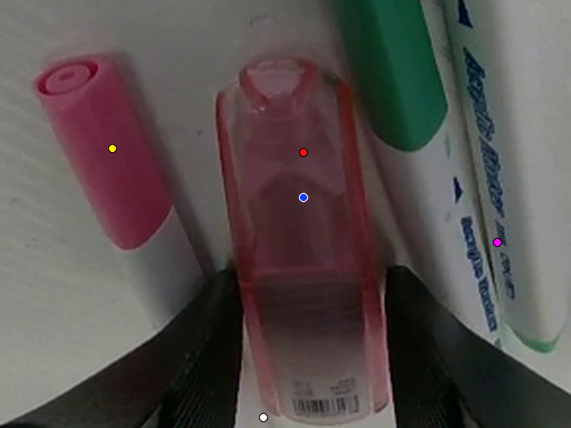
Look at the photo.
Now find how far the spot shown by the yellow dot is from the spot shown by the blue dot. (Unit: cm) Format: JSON {"answer_cm": 3.1}
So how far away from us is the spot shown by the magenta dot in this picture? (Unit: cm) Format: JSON {"answer_cm": 14.1}
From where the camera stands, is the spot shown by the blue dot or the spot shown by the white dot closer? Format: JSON {"answer": "spot shown by the blue dot"}
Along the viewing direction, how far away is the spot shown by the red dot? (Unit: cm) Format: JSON {"answer_cm": 11.8}
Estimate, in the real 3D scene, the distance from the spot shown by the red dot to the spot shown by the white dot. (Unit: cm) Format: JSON {"answer_cm": 8.5}
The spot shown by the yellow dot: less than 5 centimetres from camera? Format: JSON {"answer": false}
